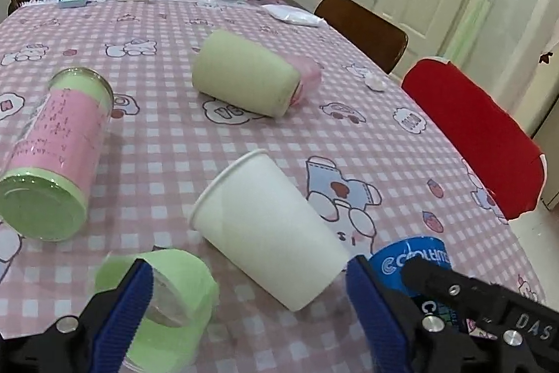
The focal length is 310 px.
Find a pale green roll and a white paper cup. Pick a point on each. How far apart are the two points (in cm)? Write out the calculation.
Pale green roll: pixel (238, 71), depth: about 30.1 cm
White paper cup: pixel (252, 213), depth: about 17.2 cm
Difference in the image plane: about 13.0 cm
Depth difference = 30.1 - 17.2 = 12.9 cm
Straight-line distance = sqrt(difference in the image plane^2 + depth difference^2) = sqrt(13.0^2 + 12.9^2) = 18.3 cm
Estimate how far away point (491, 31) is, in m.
1.406
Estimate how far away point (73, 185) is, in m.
0.160
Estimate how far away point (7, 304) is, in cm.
14.1
